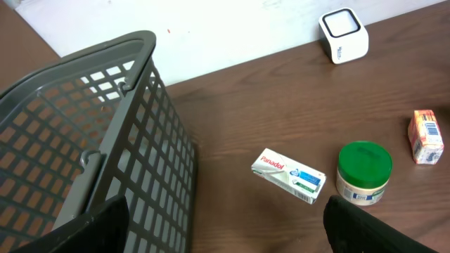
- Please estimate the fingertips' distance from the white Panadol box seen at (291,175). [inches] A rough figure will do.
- About 12 inches from the white Panadol box seen at (291,175).
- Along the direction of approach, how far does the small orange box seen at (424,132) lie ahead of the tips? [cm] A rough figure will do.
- 24 centimetres in the pointing direction.
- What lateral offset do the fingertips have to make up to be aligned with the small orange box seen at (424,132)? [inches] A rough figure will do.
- 12 inches to the right or so.
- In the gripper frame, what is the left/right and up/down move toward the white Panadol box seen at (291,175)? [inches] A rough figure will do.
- In the end effector's frame, pointing the fingers straight at the white Panadol box seen at (291,175) calls for a shift of 4 inches to the right and 7 inches down.
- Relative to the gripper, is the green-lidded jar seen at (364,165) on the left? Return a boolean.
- False
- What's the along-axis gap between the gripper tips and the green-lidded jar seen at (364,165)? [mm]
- Something like 182 millimetres.
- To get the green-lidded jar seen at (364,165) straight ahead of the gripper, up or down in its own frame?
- In gripper coordinates, the vertical direction toward the green-lidded jar seen at (364,165) is down.
